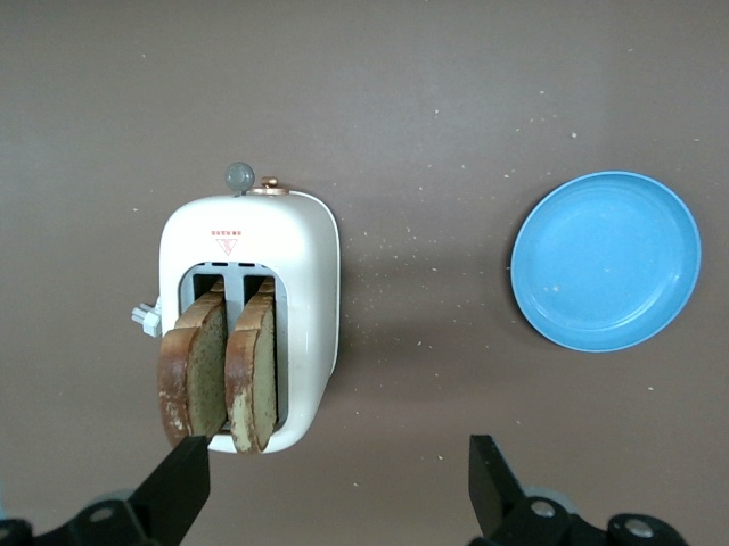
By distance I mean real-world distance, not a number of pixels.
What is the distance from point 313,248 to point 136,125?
28.8 cm

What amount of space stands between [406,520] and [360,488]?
7.4 cm

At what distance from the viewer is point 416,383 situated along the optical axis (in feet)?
1.751

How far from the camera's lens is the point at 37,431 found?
0.567 meters

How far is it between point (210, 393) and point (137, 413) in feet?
0.953

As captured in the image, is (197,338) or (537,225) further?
(537,225)

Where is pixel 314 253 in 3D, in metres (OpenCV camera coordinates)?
(-0.044, -0.020, 0.359)

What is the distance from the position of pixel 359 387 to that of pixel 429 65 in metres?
0.373

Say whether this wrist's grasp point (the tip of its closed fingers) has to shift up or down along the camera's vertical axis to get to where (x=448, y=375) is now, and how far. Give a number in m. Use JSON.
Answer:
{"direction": "down", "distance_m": 0.056}

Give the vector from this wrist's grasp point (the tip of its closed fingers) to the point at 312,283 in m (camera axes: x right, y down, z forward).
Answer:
(-0.035, -0.057, 0.193)

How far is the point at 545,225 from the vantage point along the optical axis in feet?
1.577

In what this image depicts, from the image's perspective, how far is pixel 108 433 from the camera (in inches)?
22.18

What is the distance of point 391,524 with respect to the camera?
573 millimetres

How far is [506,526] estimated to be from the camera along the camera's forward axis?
10.0 cm

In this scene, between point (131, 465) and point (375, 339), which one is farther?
point (131, 465)

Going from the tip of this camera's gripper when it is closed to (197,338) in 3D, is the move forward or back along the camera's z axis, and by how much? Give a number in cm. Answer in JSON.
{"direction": "forward", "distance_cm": 14.8}

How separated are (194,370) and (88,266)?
1.016 feet

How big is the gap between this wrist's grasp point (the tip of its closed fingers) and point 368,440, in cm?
41.2

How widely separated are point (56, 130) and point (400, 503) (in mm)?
606

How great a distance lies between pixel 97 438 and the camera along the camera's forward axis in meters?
0.565

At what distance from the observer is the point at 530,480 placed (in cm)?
55.2

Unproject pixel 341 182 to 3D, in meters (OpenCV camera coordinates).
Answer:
(-0.030, -0.106, 0.490)

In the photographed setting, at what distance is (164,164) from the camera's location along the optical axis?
0.492 metres

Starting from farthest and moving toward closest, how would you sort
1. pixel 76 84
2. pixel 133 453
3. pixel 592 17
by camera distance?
pixel 133 453 > pixel 76 84 > pixel 592 17

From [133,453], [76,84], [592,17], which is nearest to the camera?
[592,17]

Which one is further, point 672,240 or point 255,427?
point 672,240

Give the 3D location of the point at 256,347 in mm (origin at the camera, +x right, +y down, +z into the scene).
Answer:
(-77, 48, 305)
